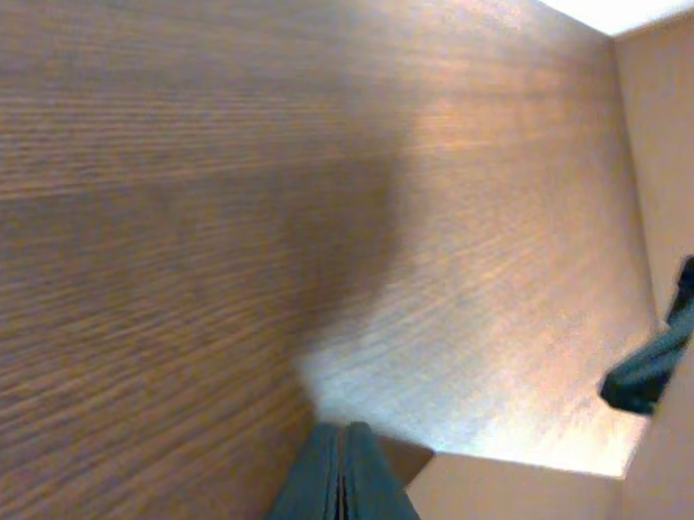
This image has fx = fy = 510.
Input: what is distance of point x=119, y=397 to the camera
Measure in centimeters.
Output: Roughly 16 centimeters.
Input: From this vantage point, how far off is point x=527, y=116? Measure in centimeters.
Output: I'd say 46 centimeters.
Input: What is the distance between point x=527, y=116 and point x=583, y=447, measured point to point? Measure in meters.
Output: Estimated: 0.32 meters.
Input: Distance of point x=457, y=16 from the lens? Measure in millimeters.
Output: Roughly 377 millimeters.
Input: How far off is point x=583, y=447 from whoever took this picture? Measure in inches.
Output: Approximately 19 inches.
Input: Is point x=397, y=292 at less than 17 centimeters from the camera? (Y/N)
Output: N
